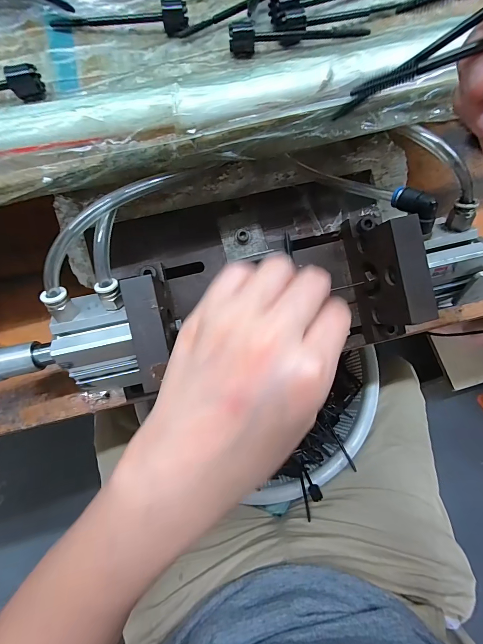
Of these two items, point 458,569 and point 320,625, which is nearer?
point 320,625

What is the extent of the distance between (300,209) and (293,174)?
39mm

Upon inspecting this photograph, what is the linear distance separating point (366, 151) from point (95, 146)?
0.23 metres

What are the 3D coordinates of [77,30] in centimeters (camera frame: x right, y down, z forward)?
(-10.7, -19.0, 20.1)

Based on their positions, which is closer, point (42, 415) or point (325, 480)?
point (42, 415)

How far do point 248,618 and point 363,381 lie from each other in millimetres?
316

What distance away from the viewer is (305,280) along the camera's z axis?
0.14m

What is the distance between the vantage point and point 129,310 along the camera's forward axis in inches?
7.32

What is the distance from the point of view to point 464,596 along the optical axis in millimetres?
347

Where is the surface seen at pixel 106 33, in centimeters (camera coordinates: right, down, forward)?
(-8.9, -19.0, 20.3)

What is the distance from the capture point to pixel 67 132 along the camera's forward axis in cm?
16.5

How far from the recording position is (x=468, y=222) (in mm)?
211

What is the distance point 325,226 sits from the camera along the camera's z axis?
0.27 m

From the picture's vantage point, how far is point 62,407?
0.27m

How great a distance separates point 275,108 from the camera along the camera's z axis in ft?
0.58

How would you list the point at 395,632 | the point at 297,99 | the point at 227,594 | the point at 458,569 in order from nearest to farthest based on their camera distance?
the point at 297,99 → the point at 395,632 → the point at 227,594 → the point at 458,569

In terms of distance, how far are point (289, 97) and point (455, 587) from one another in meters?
0.50

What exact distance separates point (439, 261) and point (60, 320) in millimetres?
252

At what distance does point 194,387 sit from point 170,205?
0.20 metres

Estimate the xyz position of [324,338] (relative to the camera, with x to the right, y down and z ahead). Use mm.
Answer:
(36, 7, 133)

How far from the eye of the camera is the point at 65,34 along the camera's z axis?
0.655 feet

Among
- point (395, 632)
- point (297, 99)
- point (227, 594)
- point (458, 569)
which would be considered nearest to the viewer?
point (297, 99)
